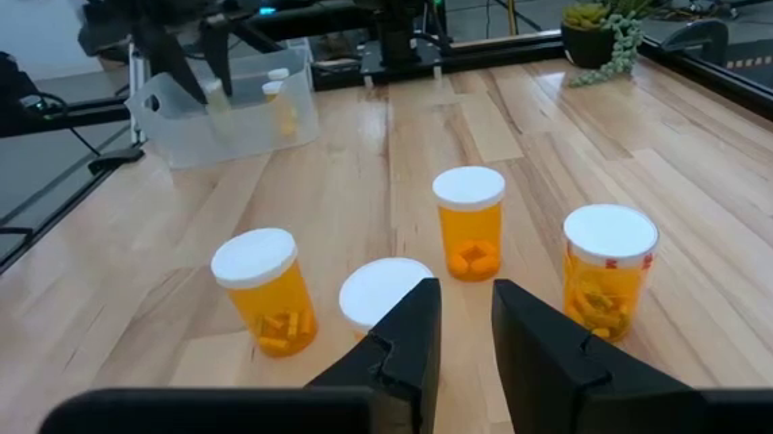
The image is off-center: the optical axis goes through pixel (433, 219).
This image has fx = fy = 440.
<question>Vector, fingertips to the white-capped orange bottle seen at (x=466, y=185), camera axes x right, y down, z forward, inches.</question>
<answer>(0.6, -1.6, 6.4)</answer>
